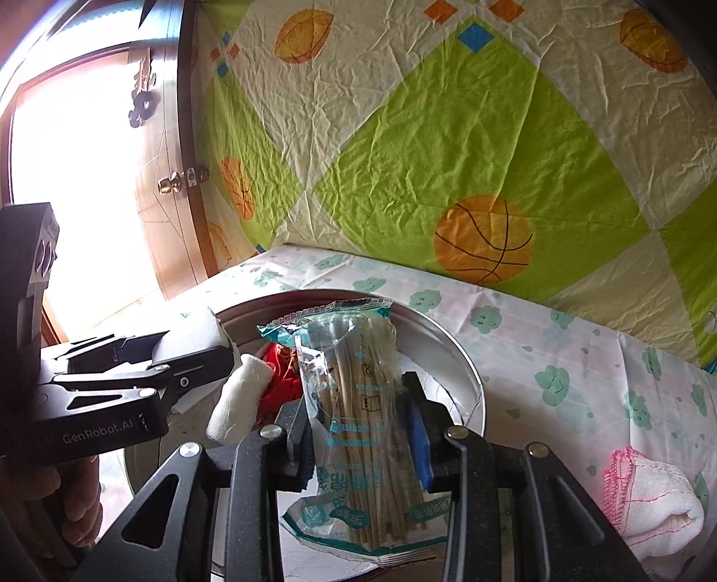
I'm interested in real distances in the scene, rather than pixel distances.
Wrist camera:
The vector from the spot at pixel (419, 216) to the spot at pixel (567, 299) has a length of 258 mm.
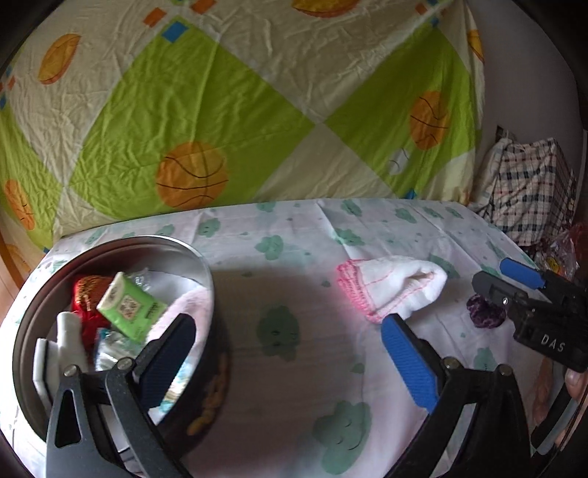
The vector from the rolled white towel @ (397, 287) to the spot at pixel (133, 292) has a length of 262 mm.
